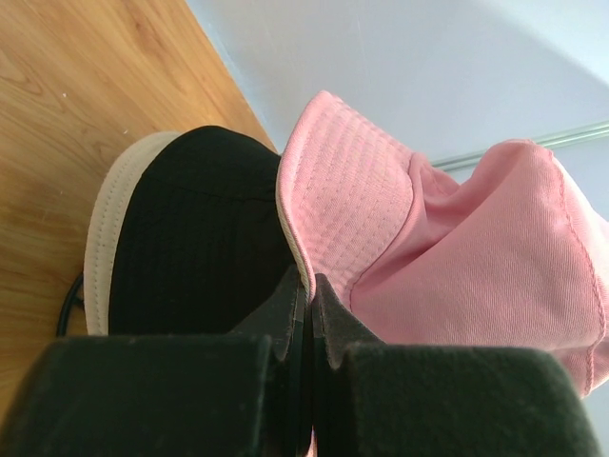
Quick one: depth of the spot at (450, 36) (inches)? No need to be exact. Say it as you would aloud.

Twenty-six inches

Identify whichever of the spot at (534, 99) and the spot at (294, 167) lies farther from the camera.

The spot at (534, 99)

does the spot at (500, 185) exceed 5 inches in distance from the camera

Yep

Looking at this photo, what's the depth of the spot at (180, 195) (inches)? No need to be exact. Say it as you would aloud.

Seven inches

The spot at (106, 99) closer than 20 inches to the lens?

Yep

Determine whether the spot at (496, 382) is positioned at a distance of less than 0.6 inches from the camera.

Nope

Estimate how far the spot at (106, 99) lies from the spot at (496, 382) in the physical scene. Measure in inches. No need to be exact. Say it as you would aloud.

Fourteen inches

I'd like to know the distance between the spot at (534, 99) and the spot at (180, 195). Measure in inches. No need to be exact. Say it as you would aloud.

Thirty-six inches

